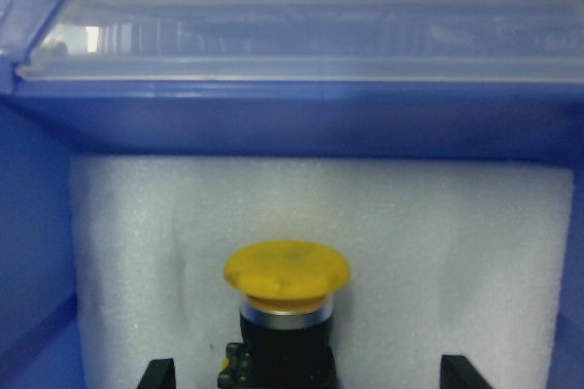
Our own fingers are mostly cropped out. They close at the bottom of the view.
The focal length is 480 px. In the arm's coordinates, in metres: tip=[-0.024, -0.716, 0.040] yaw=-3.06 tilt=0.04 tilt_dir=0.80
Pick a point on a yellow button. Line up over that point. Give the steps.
Yellow button: at (275, 271)
Going straight down, the gripper lands at: (304, 372)
Gap right in the picture ≈ -0.009 m
Gap up in the picture ≈ 0.040 m
Picture right, in the arm's axes = (cos(yaw), sin(yaw)) = (cos(-3.06), sin(-3.06)) = (-0.997, -0.082)
Picture up, in the arm's axes = (-sin(yaw), cos(yaw)) = (0.082, -0.997)
Move = gap right × picture right + gap up × picture up = -0.009 × (-0.997, -0.082) + 0.040 × (0.082, -0.997) = (0.012, -0.039) m
New position = tip + move = (-0.024, -0.716) + (0.012, -0.039) = (-0.012, -0.755) m
Distance to move = √(0.012² + (-0.039)²) = 0.041 m
Lined up before moving (within 0.02 m)? 0.041 ≥ 0.02, so no
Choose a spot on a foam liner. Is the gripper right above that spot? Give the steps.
Foam liner: at (453, 245)
Going straight down, the gripper lands at: (304, 372)
Gap right in the picture ≈ 0.052 m
Gap up in the picture ≈ 0.040 m
Picture right, in the arm's axes = (cos(yaw), sin(yaw)) = (cos(-3.06), sin(-3.06)) = (-0.997, -0.082)
Picture up, in the arm's axes = (-sin(yaw), cos(yaw)) = (0.082, -0.997)
Move = gap right × picture right + gap up × picture up = 0.052 × (-0.997, -0.082) + 0.040 × (0.082, -0.997) = (-0.049, -0.044) m
New position = tip + move = (-0.024, -0.716) + (-0.049, -0.044) = (-0.073, -0.760) m
Distance to move = √((-0.049)² + (-0.044)²) = 0.066 m
Lined up (within 0.02 m)? 0.066 ≥ 0.02, so no
